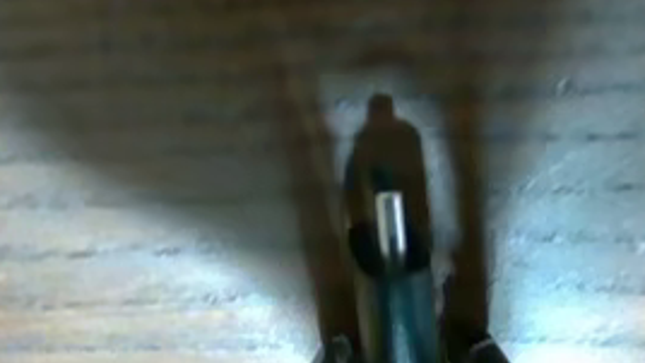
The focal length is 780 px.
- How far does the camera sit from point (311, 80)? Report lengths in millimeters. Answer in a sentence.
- It's about 68mm away.
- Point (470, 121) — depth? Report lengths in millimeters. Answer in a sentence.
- I'd say 70mm.
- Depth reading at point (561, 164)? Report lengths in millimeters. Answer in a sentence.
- I'd estimate 74mm.
